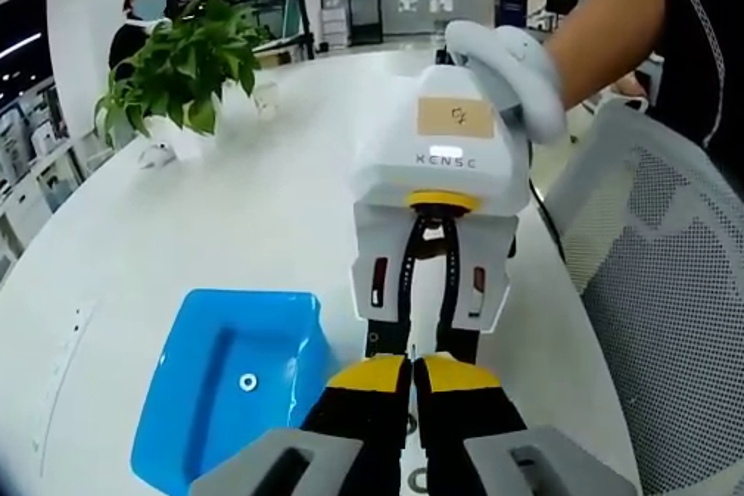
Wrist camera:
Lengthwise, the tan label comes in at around 1.0in.
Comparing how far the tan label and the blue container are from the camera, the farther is the blue container.
